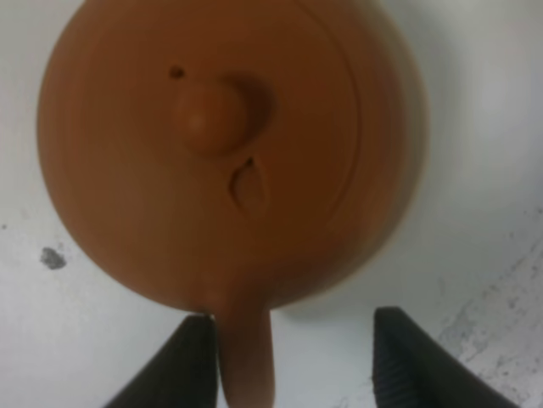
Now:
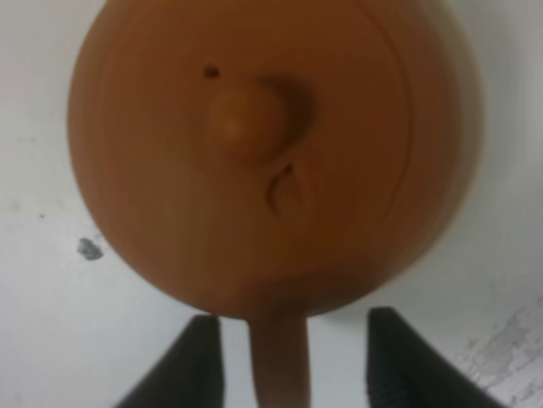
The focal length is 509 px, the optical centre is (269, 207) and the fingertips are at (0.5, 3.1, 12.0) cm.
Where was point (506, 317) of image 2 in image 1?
[455, 311]
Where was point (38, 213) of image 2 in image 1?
[1, 224]
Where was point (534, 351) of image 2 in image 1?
[482, 342]
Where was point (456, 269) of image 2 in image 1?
[406, 266]
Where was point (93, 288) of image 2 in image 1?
[57, 297]
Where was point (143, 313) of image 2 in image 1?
[110, 319]
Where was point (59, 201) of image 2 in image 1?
[21, 211]
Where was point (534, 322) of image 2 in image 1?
[481, 315]
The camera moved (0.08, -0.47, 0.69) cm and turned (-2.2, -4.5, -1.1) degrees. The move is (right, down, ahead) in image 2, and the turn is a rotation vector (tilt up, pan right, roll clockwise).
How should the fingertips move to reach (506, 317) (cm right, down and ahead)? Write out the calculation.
Same point in image 1: (455, 311)
Lens distortion: small
Without the rotation = (455, 311) rotated by (2.2, 4.5, 1.1) degrees = (498, 298)
Parallax in y = 298 - 317 = -19 px
Pixels from centre = 298 - 207 = 91 px
Depth = (focal length * move down - pixels from centre * move ahead) / parallax = (509 * (-0.47) - 91 * 0.69) / (-19) = (-239.23 - 62.79) / (-19) = -302.02 / (-19) = 15.9 cm
Right of the camera = (x - centre x) * depth / focal length = (506 - 269) * 15.9 / 509 = 7.4 cm
Down from the camera = (y - centre y) * depth / focal length = (317 - 207) * 15.9 / 509 = 3.4 cm
Offset = (right, down, depth) - fingertips = (7.4, 3.4, 15.9) - (0.5, 3.1, 12.0) = (6.9, 0.3, 3.9) cm
Between the fingers? no
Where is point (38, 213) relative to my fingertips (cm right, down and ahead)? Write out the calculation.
Same point in image 1: (1, 224)
Lens distortion: small
Without the rotation = (1, 224) rotated by (2.2, 4.5, 1.1) degrees = (50, 200)
Parallax in y = 200 - 213 = -13 px
Pixels from centre = 200 - 207 = -7 px
Depth = (focal length * move down - pixels from centre * move ahead) / parallax = (509 * (-0.47) - (-7) * 0.69) / (-13) = (-239.23 - (-4.83)) / (-13) = -234.4 / (-13) = 18.0 cm
Right of the camera = (x - centre x) * depth / focal length = (38 - 269) * 18.0 / 509 = -8.2 cm
Down from the camera = (y - centre y) * depth / focal length = (213 - 207) * 18.0 / 509 = 0.2 cm
Offset = (right, down, depth) - fingertips = (-8.2, 0.2, 18.0) - (0.5, 3.1, 12.0) = (-8.7, -2.9, 6.0) cm
Between the fingers? no
